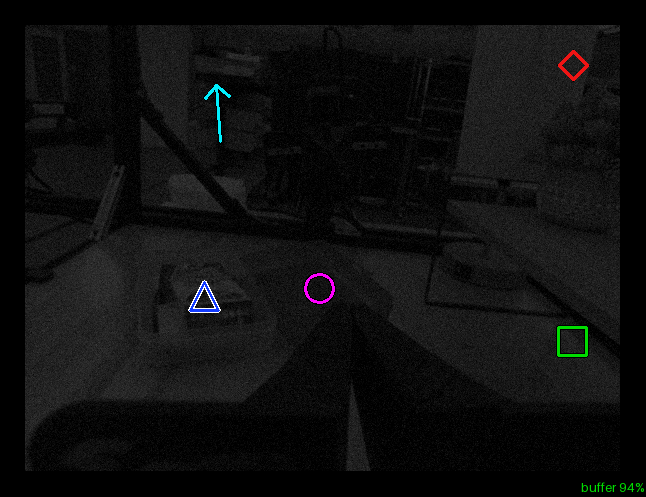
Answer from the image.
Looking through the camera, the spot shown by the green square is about 49.8 cm away.
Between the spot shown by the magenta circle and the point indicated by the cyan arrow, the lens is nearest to the spot shown by the magenta circle.
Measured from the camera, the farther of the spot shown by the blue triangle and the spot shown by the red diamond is the spot shown by the red diamond.
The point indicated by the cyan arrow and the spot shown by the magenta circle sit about 230.9 cm from each other.
